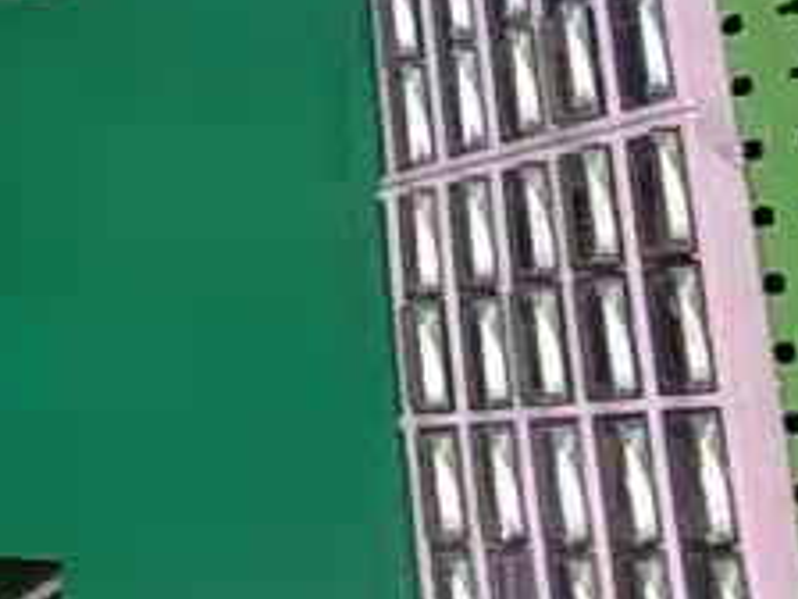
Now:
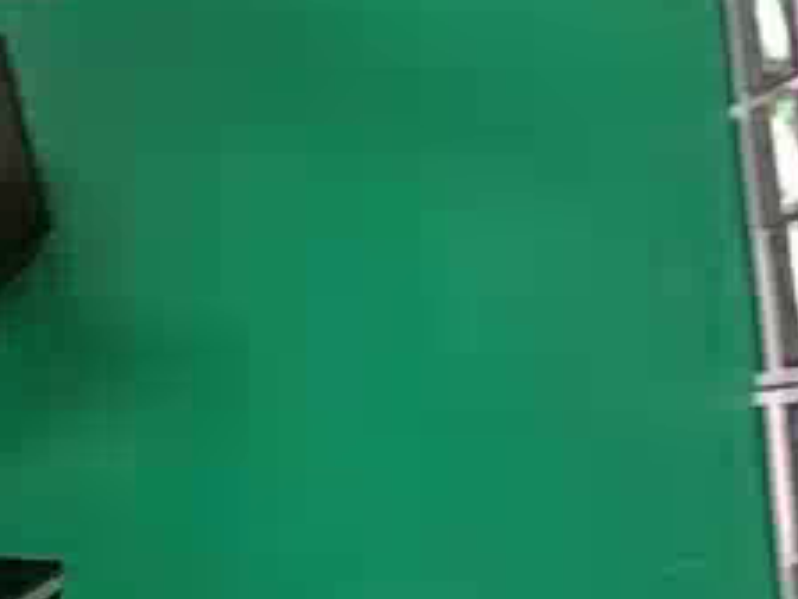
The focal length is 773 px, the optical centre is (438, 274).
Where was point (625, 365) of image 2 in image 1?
[279, 157]
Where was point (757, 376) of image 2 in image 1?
[379, 179]
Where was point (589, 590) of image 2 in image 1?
[254, 312]
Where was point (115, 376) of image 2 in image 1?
out of view
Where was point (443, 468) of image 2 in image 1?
[139, 211]
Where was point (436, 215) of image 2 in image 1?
[125, 18]
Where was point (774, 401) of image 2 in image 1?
[391, 196]
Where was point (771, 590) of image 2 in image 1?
[388, 328]
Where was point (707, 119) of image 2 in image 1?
out of view
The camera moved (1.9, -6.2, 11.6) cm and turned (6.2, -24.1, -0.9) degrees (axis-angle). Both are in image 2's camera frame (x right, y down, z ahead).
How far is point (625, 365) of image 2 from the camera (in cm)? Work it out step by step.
Same point in image 1: (279, 157)
Lens distortion: small
Without the rotation = (279, 157) rotated by (-6.2, 24.1, 0.9) degrees = (610, 243)
Disparity in y = 243 - 365 = -122 px
Pixels from centre = 243 - 274 = -31 px
Depth = (focal length * move down - pixels from centre * move ahead) / disparity = (773 * (-6.2) - (-31) * 11.6) / (-122) = (-4792.6 - (-359.6)) / (-122) = -4433 / (-122) = 36.3 cm
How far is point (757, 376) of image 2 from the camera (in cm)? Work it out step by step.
Same point in image 1: (379, 179)
Lens distortion: small
Without the rotation = (379, 179) rotated by (-6.2, 24.1, 0.9) degrees = (716, 263)
Disparity in y = 263 - 376 = -113 px
Pixels from centre = 263 - 274 = -11 px
Depth = (focal length * move down - pixels from centre * move ahead) / disparity = (773 * (-6.2) - (-11) * 11.6) / (-113) = (-4792.6 - (-127.6)) / (-113) = -4665 / (-113) = 41.3 cm
